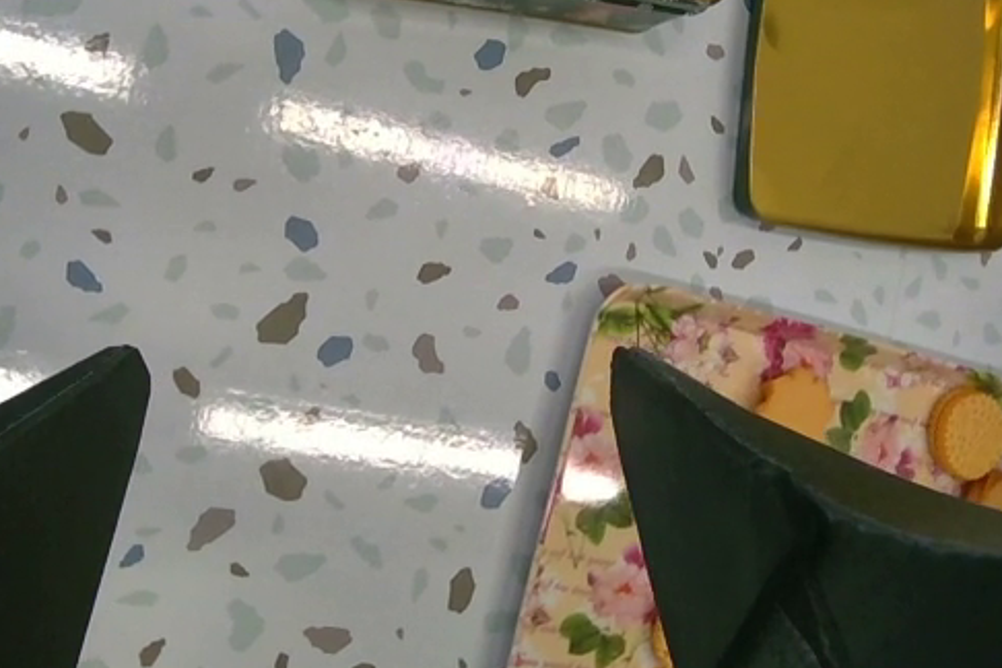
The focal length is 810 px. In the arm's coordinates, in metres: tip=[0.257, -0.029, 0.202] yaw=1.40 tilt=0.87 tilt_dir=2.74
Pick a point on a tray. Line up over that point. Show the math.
Tray: at (897, 5)
Going straight down, the gripper lands at: (270, 284)
Error right in the image ≈ 0.326 m
Error up in the image ≈ 0.142 m
Image right, in the arm's axes = (cos(yaw), sin(yaw)) = (cos(1.40), sin(1.40)) = (0.170, 0.985)
Image up, in the arm's axes = (-sin(yaw), cos(yaw)) = (-0.985, 0.170)
Move = error right * image right + error up * image up = 0.326 * (0.170, 0.985) + 0.142 * (-0.985, 0.170) = (-0.084, 0.345) m
New position = tip + move = (0.257, -0.029) + (-0.084, 0.345) = (0.173, 0.316) m
Distance to move = sqrt((-0.084)^2 + 0.345^2) = 0.355 m
Lined up already (within 0.02 m)? 0.355 >= 0.02, so no
